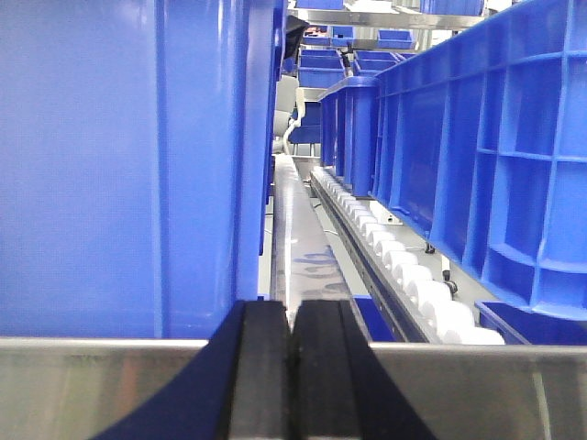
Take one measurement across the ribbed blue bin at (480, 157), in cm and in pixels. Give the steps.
Actual span: about 16.0 cm
Opposite edges: (480, 24), (480, 280)
Span in pixels = 280 - 24 = 256 px
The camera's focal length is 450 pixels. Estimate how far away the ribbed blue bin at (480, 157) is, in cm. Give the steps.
Distance from the camera = focal length * actual span / span in pixels = 450 * 16.0 / 256 = 28.1 cm
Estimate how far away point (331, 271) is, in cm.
30.0
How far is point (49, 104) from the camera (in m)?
0.184
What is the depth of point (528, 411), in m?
0.197
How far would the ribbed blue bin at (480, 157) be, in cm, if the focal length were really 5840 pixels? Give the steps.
Distance from the camera = focal length * actual span / span in pixels = 5840 * 16.0 / 256 = 365.0 cm
